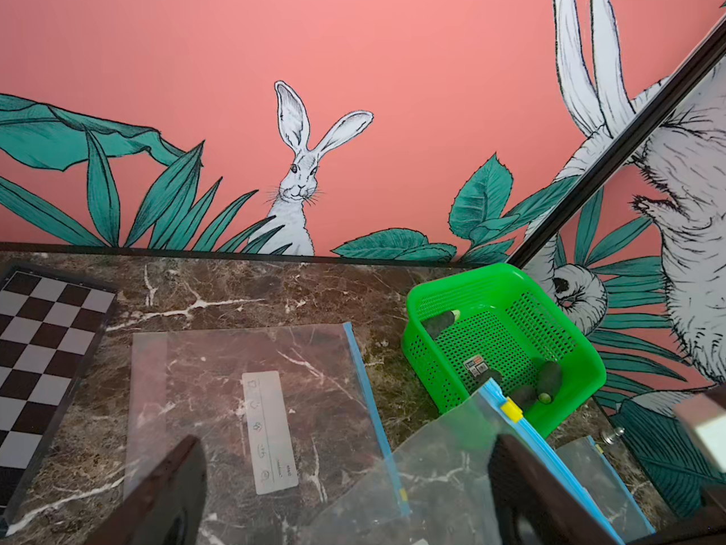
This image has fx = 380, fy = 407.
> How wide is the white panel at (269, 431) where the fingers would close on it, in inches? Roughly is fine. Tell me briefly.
In reality, the white panel at (269, 431) is 2 in wide.
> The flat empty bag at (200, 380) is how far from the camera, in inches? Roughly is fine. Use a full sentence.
The flat empty bag at (200, 380) has a depth from the camera of 19 in.
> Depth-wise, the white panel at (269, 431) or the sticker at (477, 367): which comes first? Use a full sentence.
Of the two, the white panel at (269, 431) and the sticker at (477, 367), the one nearest the camera is the white panel.
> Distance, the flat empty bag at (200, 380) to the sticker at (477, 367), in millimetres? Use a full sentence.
From the flat empty bag at (200, 380) to the sticker at (477, 367) it is 482 mm.
